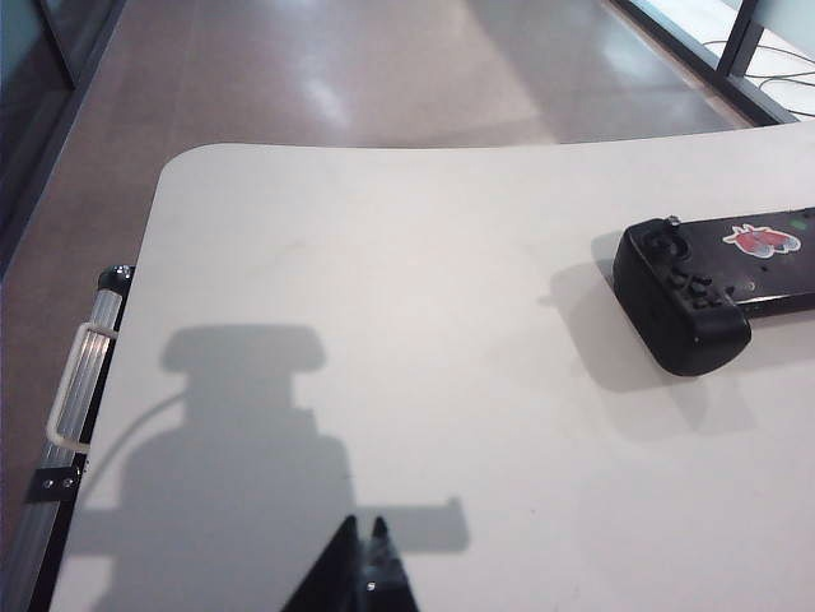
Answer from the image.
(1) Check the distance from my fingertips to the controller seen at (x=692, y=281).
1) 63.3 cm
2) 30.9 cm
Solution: 2
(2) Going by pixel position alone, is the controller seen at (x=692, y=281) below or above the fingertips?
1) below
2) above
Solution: 2
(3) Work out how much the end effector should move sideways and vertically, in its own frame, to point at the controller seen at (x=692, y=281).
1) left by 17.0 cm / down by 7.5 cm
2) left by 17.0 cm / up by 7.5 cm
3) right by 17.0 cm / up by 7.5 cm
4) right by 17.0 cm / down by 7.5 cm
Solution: 4
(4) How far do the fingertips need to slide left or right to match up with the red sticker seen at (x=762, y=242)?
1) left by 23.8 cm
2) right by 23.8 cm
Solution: 2
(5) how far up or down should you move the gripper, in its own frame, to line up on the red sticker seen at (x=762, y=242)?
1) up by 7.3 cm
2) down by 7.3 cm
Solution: 2
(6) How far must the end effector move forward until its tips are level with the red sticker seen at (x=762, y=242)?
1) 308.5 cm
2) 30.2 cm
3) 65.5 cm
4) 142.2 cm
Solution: 2
